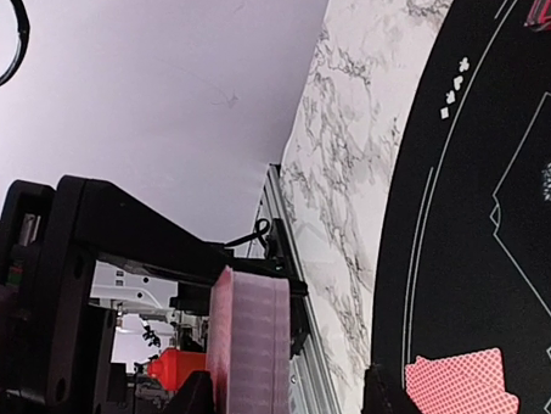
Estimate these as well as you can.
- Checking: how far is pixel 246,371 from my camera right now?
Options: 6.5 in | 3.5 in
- 3.5 in
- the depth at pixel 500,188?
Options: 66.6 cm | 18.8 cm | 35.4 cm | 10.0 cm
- 18.8 cm
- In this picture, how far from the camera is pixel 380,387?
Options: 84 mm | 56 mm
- 84 mm
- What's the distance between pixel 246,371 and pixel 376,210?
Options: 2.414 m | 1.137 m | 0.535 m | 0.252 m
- 0.252 m
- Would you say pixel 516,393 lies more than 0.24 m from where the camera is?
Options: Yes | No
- No
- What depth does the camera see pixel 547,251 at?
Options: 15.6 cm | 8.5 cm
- 15.6 cm
